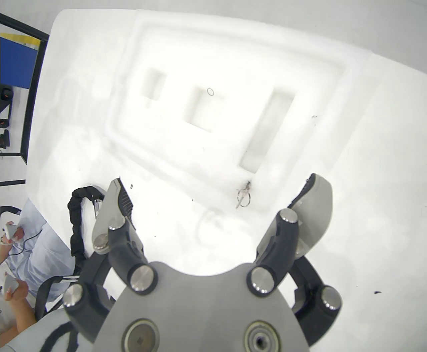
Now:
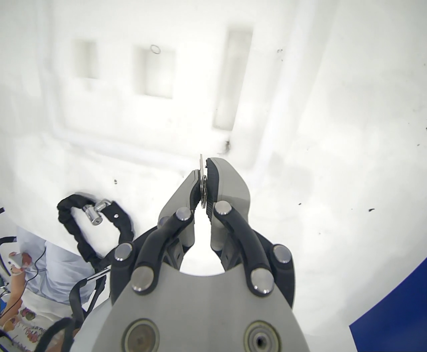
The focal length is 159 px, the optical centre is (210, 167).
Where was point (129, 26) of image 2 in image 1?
[195, 70]
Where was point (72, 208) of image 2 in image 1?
[84, 199]
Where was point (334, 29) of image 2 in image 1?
[367, 111]
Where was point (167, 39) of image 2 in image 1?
[222, 86]
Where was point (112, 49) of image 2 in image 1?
[176, 83]
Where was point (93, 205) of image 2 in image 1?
[102, 201]
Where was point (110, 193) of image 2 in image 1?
hidden
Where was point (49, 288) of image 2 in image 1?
[25, 271]
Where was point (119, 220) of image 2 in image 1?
hidden
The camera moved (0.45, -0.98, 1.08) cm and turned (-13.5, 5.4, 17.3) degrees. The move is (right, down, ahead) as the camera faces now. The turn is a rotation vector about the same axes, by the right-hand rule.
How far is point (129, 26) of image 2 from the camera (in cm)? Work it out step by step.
In image 1: (195, 70)
Lens distortion: too large to triangulate
Depth ≈ 16.5 cm
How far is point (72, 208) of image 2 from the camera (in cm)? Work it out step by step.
In image 1: (84, 199)
Lens distortion: too large to triangulate
Depth ≈ 34.8 cm
